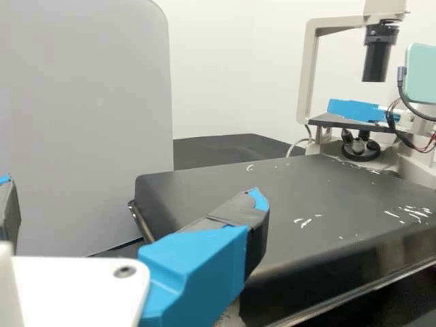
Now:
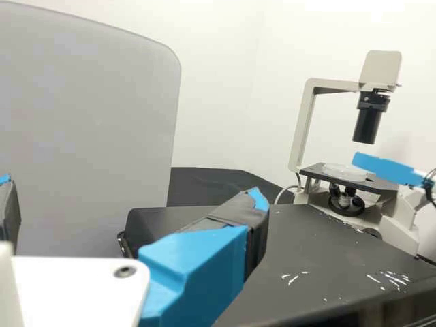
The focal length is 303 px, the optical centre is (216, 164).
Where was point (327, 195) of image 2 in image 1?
[340, 144]
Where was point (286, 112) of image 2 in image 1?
[290, 65]
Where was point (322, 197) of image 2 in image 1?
[335, 145]
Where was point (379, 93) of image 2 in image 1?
[386, 25]
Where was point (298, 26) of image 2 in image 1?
out of view
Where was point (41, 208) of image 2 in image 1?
[47, 183]
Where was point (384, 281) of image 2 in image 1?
[403, 215]
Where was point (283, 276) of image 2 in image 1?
[295, 221]
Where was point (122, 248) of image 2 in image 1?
[134, 215]
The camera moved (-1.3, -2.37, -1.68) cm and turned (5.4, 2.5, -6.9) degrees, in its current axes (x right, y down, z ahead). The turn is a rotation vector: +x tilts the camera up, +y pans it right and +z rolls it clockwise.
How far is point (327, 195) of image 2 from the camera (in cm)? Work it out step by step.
In image 1: (340, 144)
Lens distortion: small
With the camera's turn undone = (340, 144) rotated by (-5.4, -2.5, 6.9) degrees = (325, 187)
Shift in y = 187 − 195 = -8 px, too small to triangulate
Estimated depth ≈ 73.3 cm
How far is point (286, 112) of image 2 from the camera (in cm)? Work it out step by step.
In image 1: (290, 65)
Lens distortion: small
With the camera's turn undone = (290, 65) rotated by (-5.4, -2.5, 6.9) degrees = (284, 105)
Shift in y = 105 − 112 = -7 px, too small to triangulate
Estimated depth ≈ 132.5 cm
